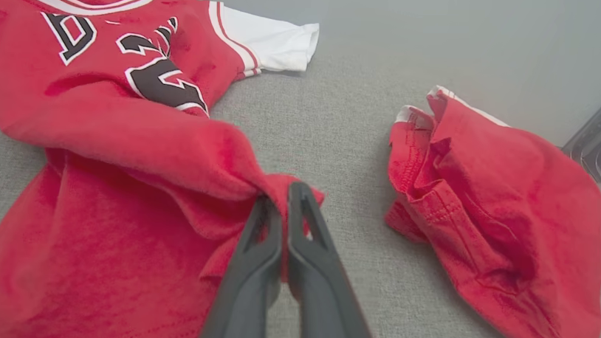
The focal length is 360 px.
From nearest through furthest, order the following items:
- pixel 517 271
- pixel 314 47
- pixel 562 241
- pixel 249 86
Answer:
1. pixel 517 271
2. pixel 562 241
3. pixel 249 86
4. pixel 314 47

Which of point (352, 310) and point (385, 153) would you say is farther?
point (385, 153)

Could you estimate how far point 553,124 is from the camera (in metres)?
0.90

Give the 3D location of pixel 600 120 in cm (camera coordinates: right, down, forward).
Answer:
(70.1, -11.3, 87.4)

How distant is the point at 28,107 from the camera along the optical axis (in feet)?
0.55

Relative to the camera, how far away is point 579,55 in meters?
0.76

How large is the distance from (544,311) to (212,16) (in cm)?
37.6

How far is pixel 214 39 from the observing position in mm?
316

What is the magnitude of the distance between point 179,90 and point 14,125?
80 mm

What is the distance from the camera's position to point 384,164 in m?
0.29

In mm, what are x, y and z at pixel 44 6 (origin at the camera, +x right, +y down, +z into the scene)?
(-204, -129, 266)

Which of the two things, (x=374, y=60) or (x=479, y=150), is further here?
(x=374, y=60)

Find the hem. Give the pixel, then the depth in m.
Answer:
(265, 184), 0.096 m

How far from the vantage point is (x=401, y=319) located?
0.707ft

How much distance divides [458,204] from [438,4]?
0.60m

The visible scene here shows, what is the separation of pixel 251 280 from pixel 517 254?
0.20 m

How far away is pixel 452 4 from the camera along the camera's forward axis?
2.220 ft

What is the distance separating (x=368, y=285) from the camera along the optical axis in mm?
222
